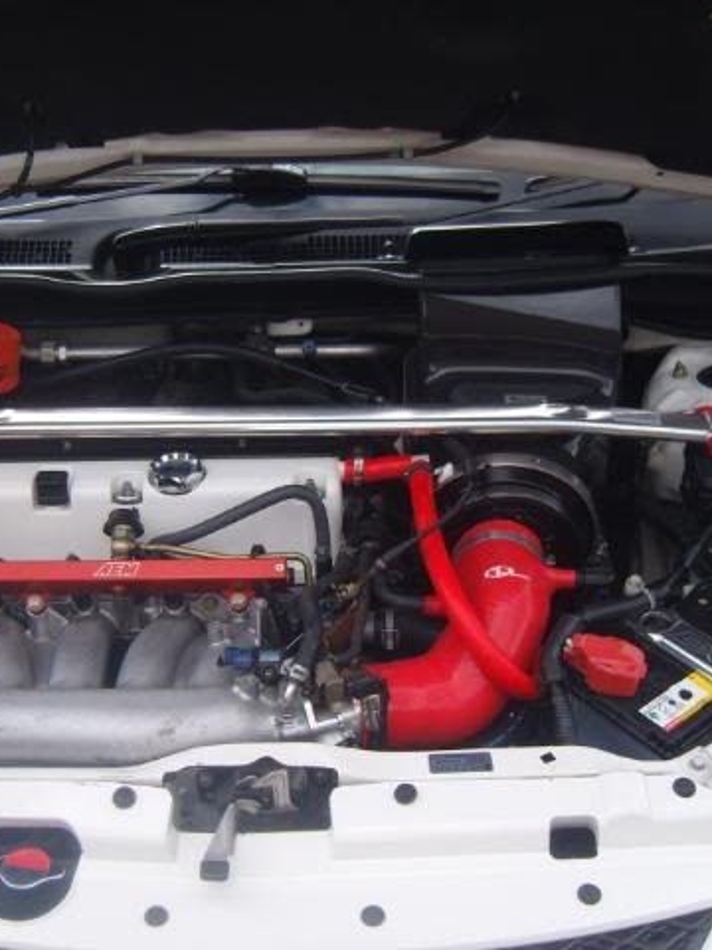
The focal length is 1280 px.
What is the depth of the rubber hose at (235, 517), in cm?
129.8
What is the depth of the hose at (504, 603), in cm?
132.8
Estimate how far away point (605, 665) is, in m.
1.21
